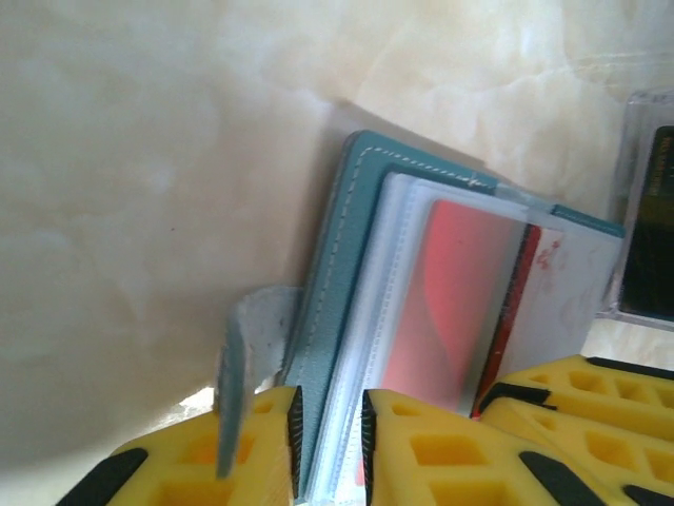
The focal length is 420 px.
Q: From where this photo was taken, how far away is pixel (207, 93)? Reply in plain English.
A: The range from the camera to pixel (207, 93) is 7.8 centimeters.
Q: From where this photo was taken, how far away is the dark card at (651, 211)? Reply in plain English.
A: The range from the camera to the dark card at (651, 211) is 17.9 centimeters.
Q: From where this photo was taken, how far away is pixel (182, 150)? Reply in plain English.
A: The range from the camera to pixel (182, 150) is 7.9 centimeters.
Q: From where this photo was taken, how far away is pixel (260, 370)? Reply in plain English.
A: The range from the camera to pixel (260, 370) is 9.9 centimeters.
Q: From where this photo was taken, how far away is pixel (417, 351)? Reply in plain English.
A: The range from the camera to pixel (417, 351) is 11.7 centimeters.
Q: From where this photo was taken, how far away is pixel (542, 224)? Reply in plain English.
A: The range from the camera to pixel (542, 224) is 13.8 centimeters.
